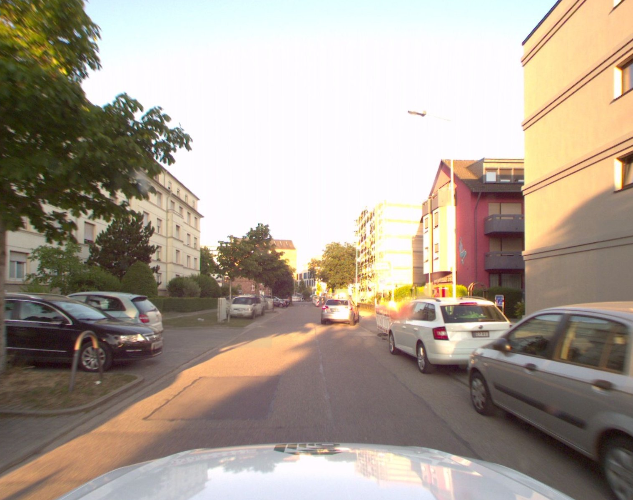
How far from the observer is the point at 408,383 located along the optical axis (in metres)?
6.93

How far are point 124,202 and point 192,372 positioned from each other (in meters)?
3.56

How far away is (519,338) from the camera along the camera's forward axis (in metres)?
4.98

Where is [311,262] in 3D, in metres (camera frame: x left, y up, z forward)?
(1.11, -2.15, 67.83)

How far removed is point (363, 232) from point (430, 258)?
35680mm

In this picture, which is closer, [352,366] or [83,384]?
[83,384]

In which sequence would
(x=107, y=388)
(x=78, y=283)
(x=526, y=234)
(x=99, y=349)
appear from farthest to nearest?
(x=78, y=283) > (x=526, y=234) > (x=99, y=349) > (x=107, y=388)

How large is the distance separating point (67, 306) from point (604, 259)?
15641 mm

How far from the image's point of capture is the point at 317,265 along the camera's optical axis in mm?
68810

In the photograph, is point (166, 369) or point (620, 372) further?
point (166, 369)

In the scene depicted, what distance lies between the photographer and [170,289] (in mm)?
45017

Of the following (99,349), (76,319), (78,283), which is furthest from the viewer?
(78,283)

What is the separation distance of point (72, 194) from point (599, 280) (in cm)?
1542

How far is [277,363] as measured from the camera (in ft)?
27.7

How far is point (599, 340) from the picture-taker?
3684 millimetres

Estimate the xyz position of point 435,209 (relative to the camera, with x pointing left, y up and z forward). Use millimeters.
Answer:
(-10475, 3418, 36984)

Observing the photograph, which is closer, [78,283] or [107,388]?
[107,388]

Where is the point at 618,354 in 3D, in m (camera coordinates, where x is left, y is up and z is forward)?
(-2.32, -0.81, 3.14)

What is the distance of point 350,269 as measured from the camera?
6417cm

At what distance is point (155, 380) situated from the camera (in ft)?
22.7

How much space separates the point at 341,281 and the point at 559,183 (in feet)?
161

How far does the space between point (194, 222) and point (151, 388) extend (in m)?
55.4

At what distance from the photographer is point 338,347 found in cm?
1095
